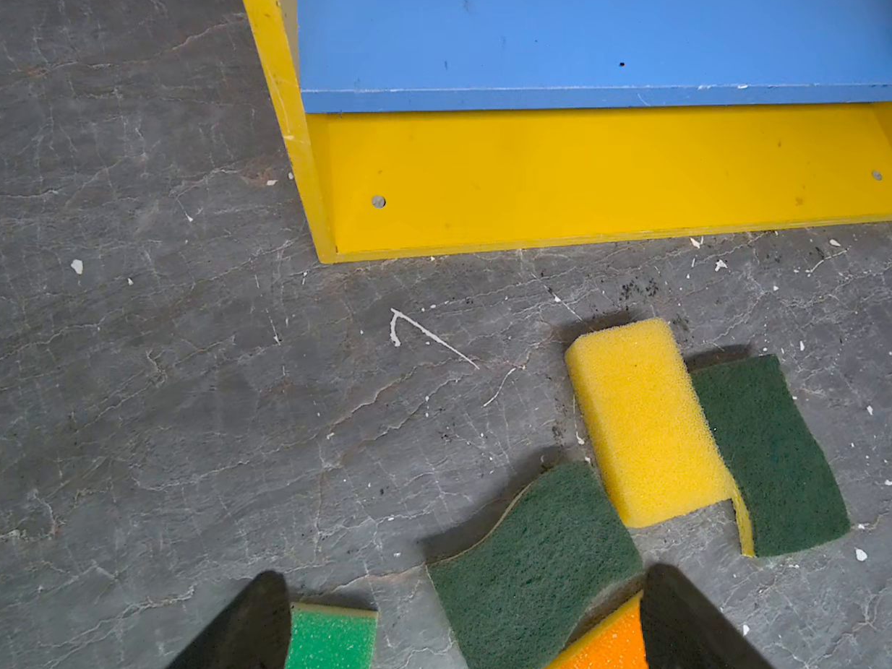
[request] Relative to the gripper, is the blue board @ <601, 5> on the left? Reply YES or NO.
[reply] NO
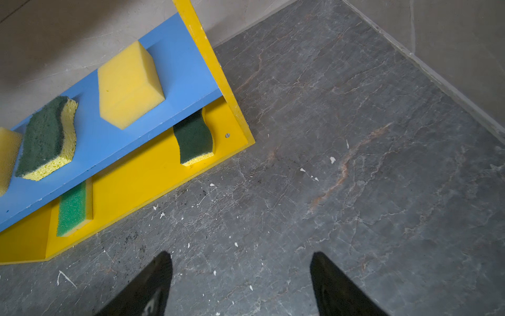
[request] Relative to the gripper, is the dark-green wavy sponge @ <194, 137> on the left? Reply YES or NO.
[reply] YES
